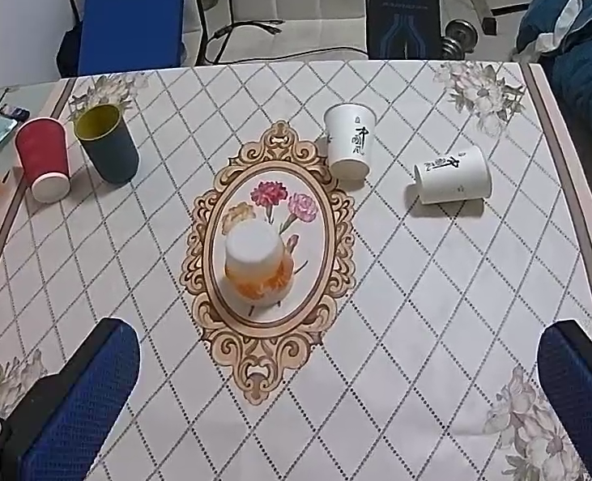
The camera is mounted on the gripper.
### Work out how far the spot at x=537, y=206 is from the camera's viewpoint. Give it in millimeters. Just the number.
624

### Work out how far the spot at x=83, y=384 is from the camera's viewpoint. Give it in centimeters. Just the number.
9.7

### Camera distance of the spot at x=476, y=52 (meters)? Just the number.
1.911

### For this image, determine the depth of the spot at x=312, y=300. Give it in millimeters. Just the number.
586

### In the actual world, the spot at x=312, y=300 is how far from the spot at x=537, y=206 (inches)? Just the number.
13.0

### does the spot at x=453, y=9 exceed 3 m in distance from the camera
No.

